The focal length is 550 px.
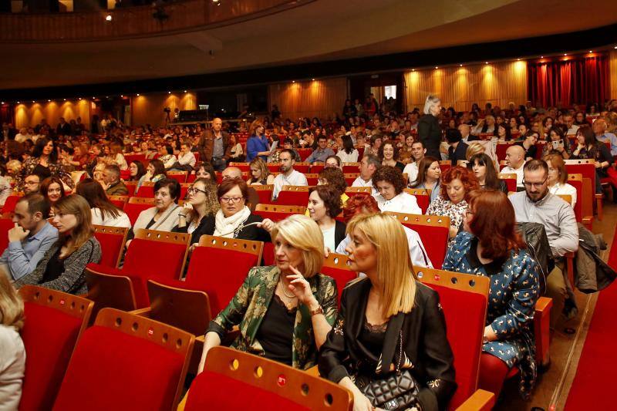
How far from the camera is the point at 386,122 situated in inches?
570

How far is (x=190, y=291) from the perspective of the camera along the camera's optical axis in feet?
8.13

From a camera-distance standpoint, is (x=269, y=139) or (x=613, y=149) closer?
(x=613, y=149)

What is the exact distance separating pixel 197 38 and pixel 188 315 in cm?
1594

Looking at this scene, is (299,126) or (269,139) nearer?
(269,139)

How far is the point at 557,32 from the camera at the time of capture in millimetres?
15039

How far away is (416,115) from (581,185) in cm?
954

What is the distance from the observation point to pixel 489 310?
251 centimetres

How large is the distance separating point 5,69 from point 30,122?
5.06m

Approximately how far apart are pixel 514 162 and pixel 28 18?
16227 millimetres

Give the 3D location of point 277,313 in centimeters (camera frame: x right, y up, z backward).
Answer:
(-13, -44, -224)

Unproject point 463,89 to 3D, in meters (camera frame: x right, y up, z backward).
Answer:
(4.94, 3.67, -17.44)

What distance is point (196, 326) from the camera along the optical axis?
8.47 ft

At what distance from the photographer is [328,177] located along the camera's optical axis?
4555 millimetres

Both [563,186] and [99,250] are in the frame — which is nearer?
[99,250]

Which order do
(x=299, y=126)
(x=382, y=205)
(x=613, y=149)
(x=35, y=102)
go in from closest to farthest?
1. (x=382, y=205)
2. (x=613, y=149)
3. (x=299, y=126)
4. (x=35, y=102)

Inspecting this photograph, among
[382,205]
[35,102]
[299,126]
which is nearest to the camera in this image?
[382,205]

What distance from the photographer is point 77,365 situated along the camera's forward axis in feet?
5.62

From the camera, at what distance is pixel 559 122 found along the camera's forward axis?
1118 centimetres

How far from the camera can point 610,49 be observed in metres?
15.0

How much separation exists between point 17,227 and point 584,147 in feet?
21.7

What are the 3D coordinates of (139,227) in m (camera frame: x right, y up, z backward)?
(-1.43, -0.18, -4.64)

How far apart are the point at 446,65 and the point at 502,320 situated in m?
15.8
